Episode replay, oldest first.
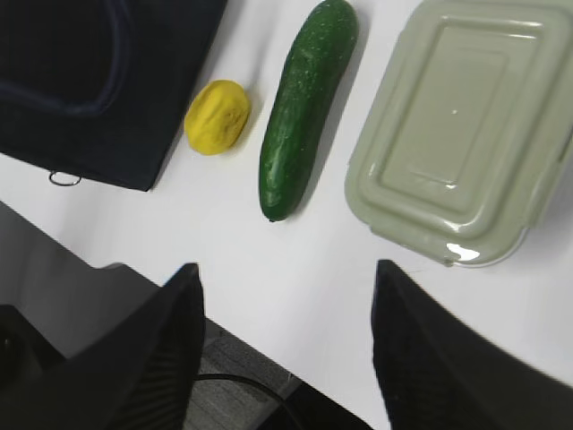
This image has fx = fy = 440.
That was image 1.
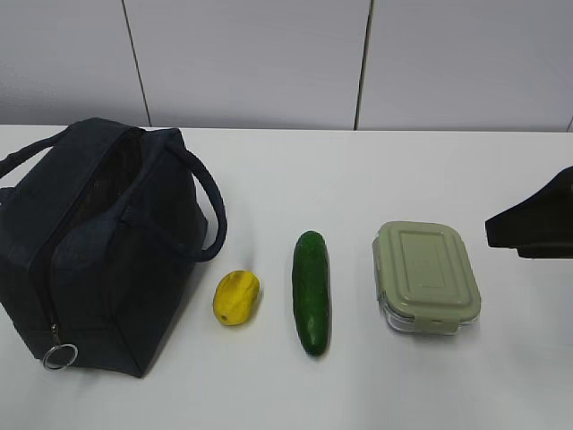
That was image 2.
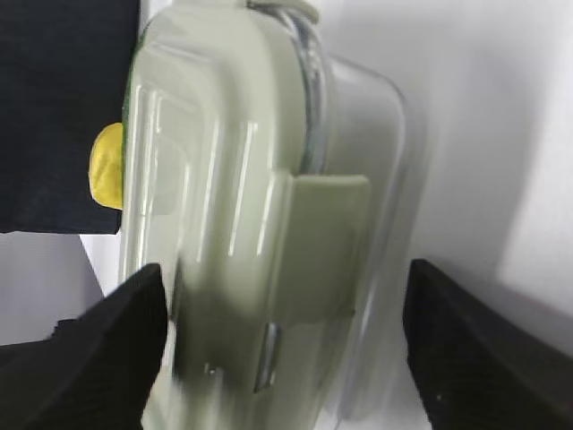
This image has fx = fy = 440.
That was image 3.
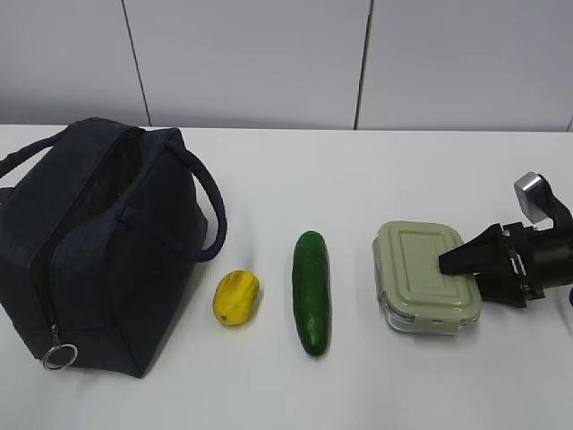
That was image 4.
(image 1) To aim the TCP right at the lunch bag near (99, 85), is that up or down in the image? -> up
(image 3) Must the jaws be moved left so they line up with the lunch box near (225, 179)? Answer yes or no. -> Yes
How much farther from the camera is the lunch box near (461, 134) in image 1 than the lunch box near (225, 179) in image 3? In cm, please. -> 13.2
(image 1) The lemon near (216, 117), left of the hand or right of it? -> left
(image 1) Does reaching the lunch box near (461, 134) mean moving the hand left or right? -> right
